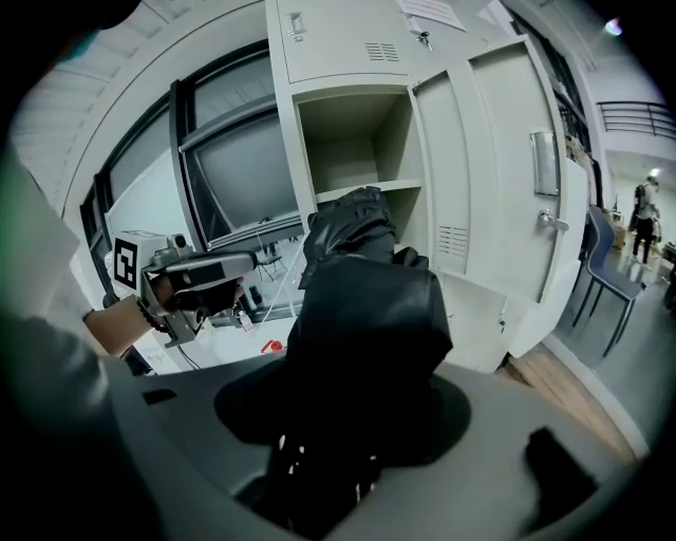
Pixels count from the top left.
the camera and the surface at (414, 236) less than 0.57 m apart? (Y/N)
Y
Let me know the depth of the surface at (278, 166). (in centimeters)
Estimated at 96.2 cm.
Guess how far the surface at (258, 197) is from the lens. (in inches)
Roughly 42.1 in from the viewpoint.
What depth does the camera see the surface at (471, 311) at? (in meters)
Roughly 0.426 m from the viewpoint.
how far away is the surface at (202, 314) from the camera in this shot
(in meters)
0.178 m from the camera.
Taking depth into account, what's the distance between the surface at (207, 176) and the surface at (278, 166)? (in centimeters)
60.6 cm
